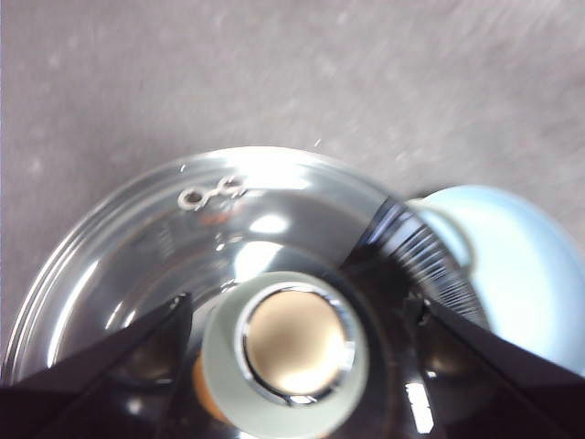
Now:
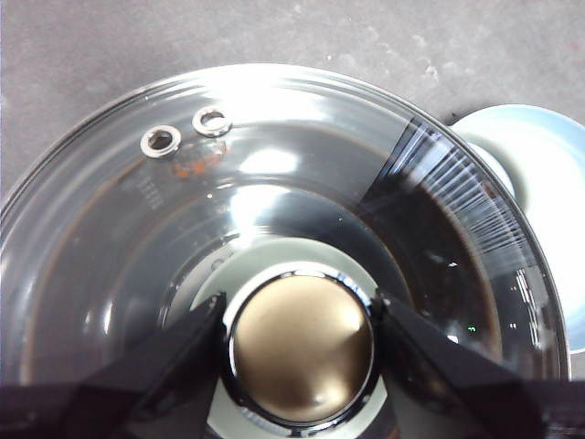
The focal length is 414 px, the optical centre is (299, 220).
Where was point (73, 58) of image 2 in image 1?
[101, 134]
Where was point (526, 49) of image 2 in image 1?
[481, 143]
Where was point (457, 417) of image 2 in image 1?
on the gripper
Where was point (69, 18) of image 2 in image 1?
[101, 101]
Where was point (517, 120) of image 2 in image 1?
[475, 199]
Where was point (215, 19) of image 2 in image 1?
[223, 108]
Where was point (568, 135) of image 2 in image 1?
[519, 214]
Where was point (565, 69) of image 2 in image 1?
[516, 159]
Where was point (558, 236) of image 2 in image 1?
[516, 301]
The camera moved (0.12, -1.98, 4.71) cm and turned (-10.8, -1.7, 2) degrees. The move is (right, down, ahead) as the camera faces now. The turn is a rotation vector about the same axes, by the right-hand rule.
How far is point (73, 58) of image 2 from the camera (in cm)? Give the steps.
Same point in image 1: (101, 134)
Lens distortion: small
Without the rotation = (101, 134) rotated by (10.8, 1.7, -2) degrees = (101, 57)
Parallax in x = 101 - 73 = 28 px
Pixels from centre = 101 - 299 = -198 px
Depth = (focal length · move right - pixels from centre · move ahead) / parallax = (414 · 0.12 - (-198) · 4.71) / 28 = (49.68 - (-932.58)) / 28 = 982.26 / 28 = 35.1 cm
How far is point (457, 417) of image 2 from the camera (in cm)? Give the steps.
Same point in image 1: it moves with the camera, so can't triangulate
Depth by eye ≈ 8.1 cm
